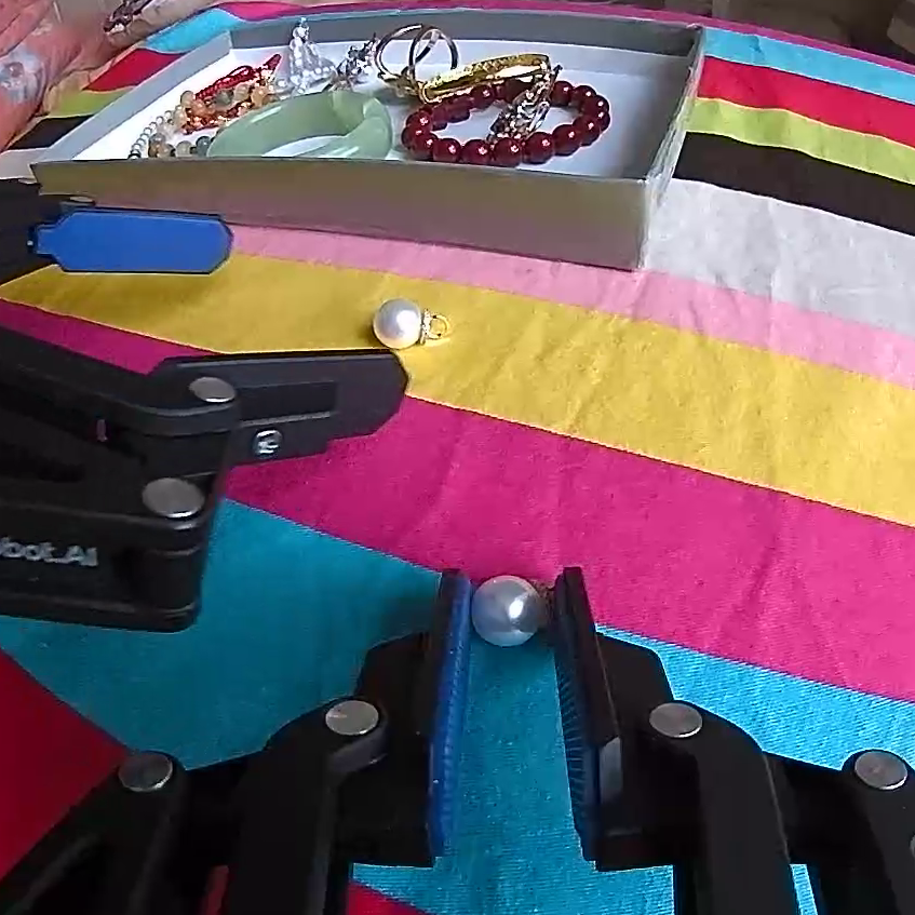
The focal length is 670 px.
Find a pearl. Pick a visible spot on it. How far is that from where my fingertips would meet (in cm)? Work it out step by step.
Where the fingertips would meet: at (513, 612), depth ≈ 12.9 cm
Pearl: at (511, 610), depth ≈ 11.9 cm
Ahead = object depth − fingertip depth = 11.9 − 12.9 = -1.0 cm
Right of the fingertips ≈ 0.0 cm
Down from the fingertips ≈ -0.3 cm
Straight-line distance = √(ahead² + right² + down²) = √((-1.0)² + 0.0² + (-0.3)²) = 1.0 cm
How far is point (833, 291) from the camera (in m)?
0.18
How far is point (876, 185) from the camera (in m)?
0.22
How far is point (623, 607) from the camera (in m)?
0.13
